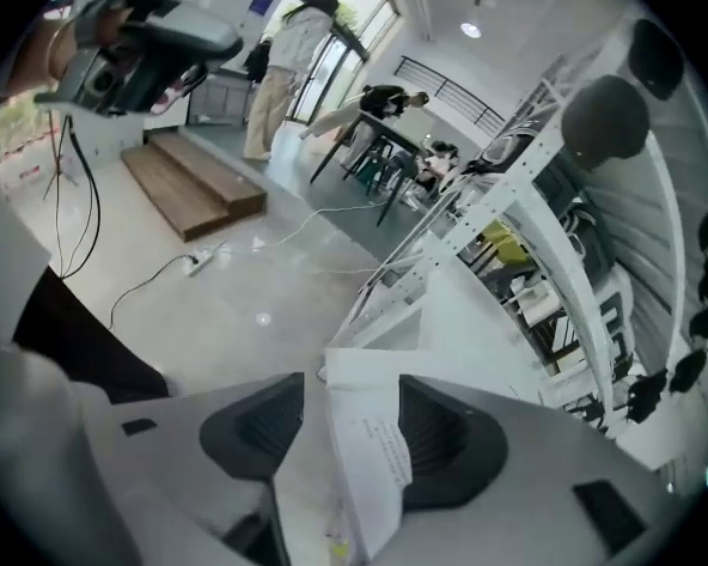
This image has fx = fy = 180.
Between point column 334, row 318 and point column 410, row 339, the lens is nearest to point column 410, row 339.
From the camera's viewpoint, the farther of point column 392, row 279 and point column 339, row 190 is point column 339, row 190.
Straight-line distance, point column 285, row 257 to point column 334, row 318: 52.7 cm.
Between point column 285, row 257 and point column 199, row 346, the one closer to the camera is point column 199, row 346.
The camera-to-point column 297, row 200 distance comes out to 116.7 cm.
